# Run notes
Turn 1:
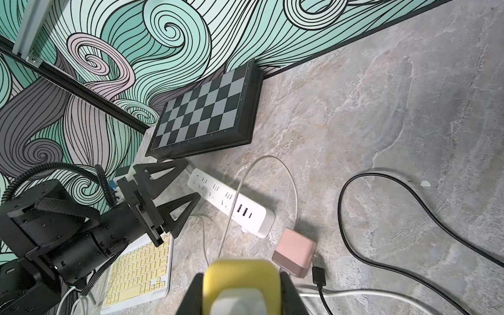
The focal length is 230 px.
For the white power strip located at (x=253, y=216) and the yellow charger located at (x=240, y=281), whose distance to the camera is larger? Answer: white power strip
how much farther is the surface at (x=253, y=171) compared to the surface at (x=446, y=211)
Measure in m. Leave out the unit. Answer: 0.174
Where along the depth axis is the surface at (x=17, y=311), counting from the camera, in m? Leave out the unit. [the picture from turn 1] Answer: 0.242
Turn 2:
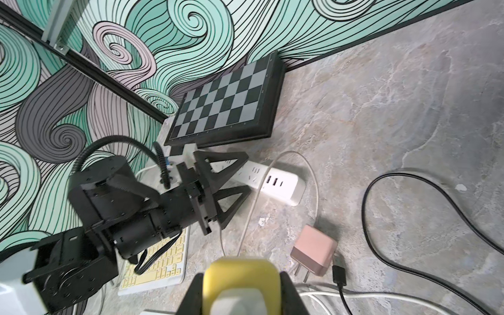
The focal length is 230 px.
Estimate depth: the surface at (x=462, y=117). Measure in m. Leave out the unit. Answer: 0.271
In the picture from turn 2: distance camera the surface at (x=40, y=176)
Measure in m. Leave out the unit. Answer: 0.609
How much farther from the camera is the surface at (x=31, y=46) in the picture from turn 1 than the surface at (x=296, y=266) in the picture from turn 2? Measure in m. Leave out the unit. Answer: 0.232
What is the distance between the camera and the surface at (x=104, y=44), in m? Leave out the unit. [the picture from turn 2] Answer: 0.613
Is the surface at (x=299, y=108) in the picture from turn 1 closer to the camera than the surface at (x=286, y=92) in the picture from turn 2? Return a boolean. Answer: true
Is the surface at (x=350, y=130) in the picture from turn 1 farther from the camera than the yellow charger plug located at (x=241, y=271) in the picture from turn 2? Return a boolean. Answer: true
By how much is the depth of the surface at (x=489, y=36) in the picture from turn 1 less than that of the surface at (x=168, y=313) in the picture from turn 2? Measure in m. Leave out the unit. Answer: 0.138
